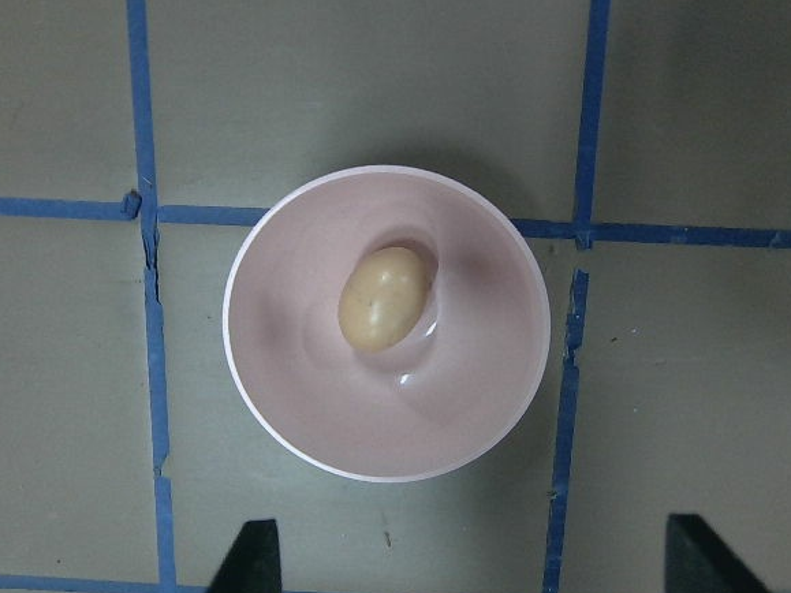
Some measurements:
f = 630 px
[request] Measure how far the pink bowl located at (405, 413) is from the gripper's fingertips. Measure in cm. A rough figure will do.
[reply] about 17 centimeters
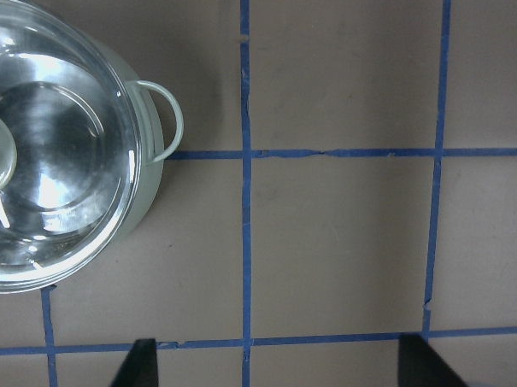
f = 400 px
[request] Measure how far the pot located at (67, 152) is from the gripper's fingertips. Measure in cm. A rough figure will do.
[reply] about 35 centimeters
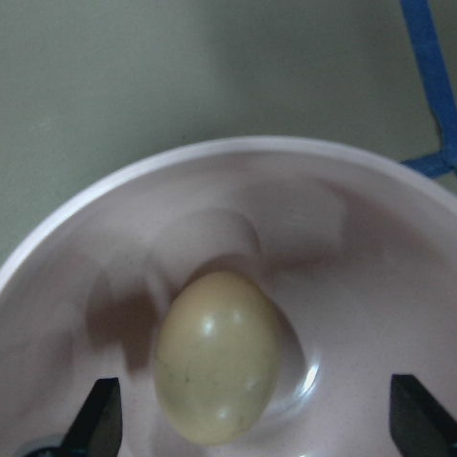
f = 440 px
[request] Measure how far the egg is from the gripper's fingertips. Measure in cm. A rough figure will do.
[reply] about 3 centimeters
